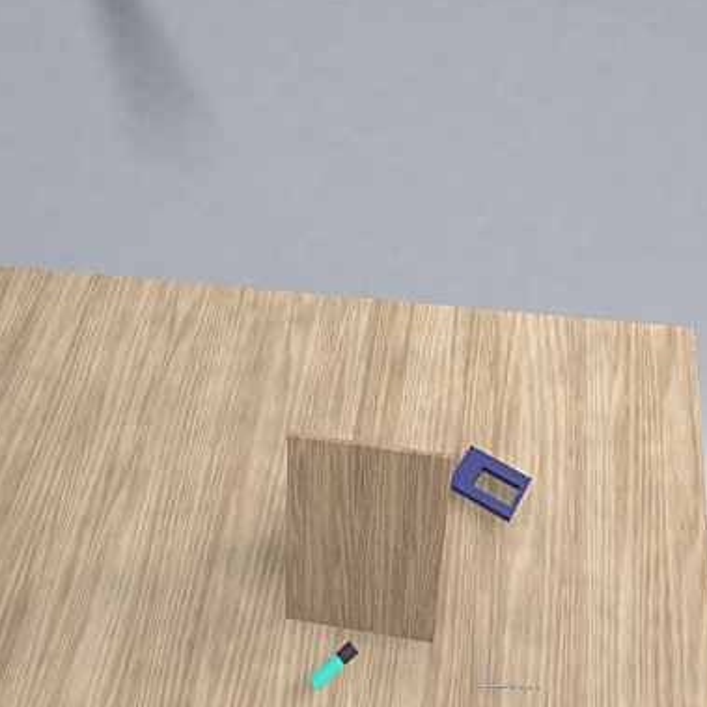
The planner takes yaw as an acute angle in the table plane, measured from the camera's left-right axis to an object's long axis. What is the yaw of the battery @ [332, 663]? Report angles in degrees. 40
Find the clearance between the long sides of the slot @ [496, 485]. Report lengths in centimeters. 2.5
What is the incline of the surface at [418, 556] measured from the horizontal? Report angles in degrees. 53
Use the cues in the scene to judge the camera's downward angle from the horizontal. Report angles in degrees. 62
